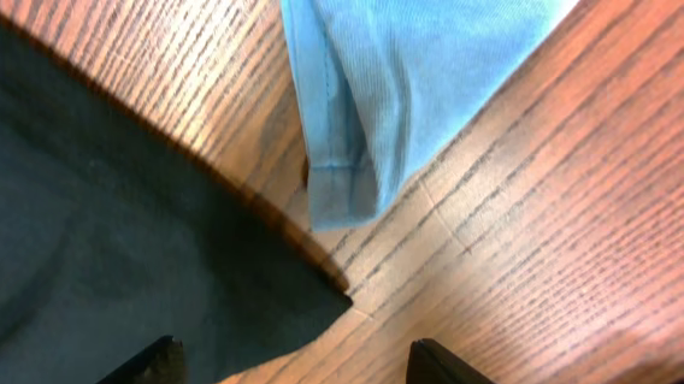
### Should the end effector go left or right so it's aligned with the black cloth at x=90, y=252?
Left

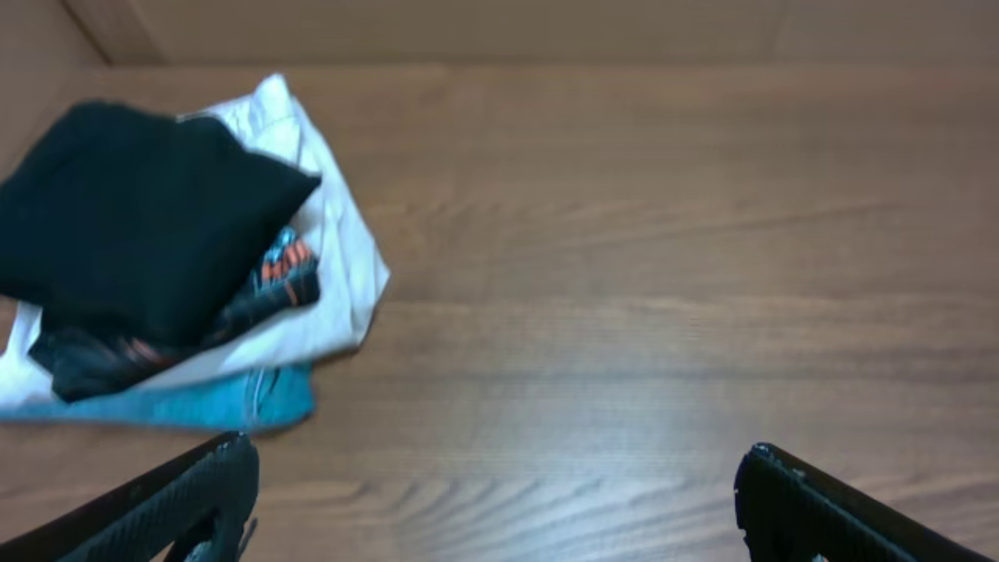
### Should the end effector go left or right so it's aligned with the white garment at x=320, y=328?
Left

